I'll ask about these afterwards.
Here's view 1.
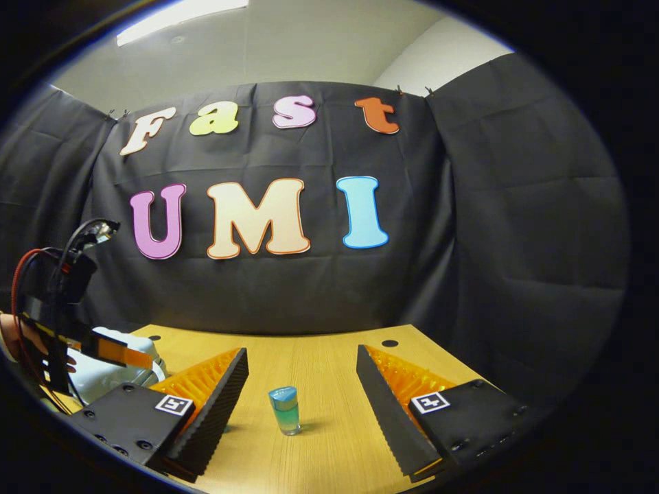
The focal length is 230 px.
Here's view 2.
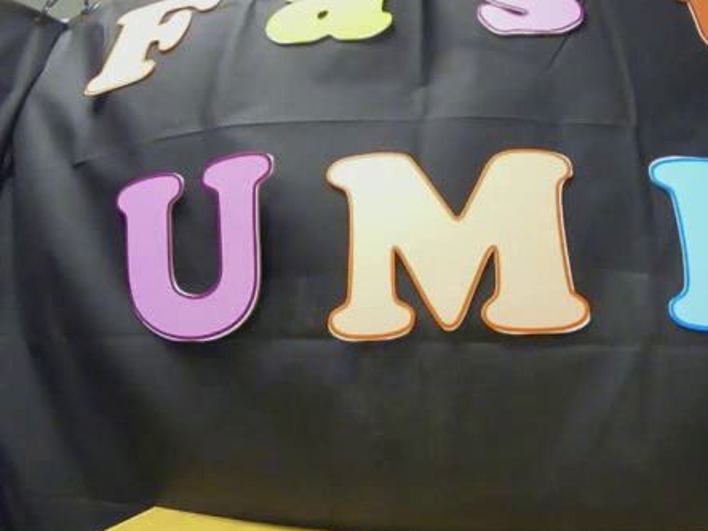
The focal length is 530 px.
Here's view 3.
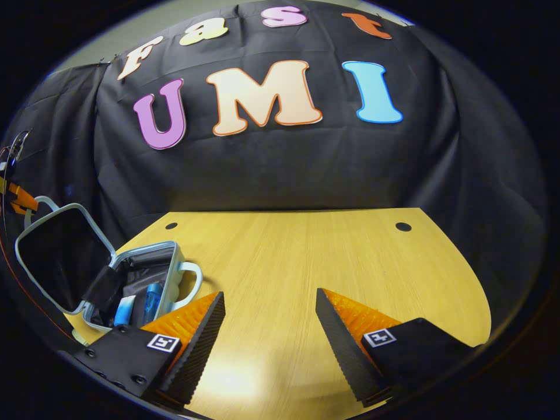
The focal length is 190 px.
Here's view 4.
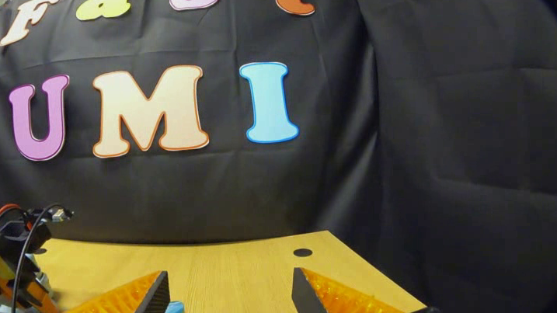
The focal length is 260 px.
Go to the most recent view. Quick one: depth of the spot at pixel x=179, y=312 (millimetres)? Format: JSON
{"value_mm": 230}
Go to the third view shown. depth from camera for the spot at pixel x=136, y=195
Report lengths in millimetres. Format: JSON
{"value_mm": 755}
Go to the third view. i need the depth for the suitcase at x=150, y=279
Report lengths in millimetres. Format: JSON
{"value_mm": 372}
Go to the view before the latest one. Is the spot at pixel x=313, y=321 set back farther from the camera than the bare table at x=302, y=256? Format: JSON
{"value": false}
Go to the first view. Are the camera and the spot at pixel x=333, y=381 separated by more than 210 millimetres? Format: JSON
{"value": true}
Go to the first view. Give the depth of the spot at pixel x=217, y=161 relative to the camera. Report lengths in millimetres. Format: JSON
{"value_mm": 767}
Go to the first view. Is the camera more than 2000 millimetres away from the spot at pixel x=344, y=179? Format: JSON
{"value": false}
